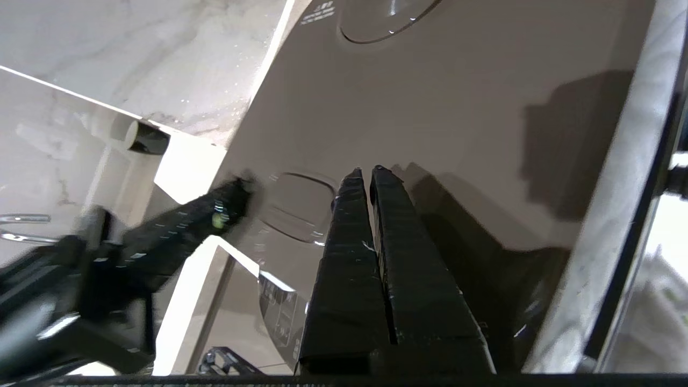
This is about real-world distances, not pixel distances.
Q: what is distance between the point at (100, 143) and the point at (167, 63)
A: I'd say 65.2 centimeters.
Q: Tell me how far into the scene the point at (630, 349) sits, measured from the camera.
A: About 26.2 centimeters from the camera.
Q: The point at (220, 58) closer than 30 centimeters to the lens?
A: Nope.
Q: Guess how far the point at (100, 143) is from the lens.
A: 105.9 centimeters.
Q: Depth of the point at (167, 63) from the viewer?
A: Roughly 59.1 centimeters.
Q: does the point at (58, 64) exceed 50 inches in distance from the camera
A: Nope.
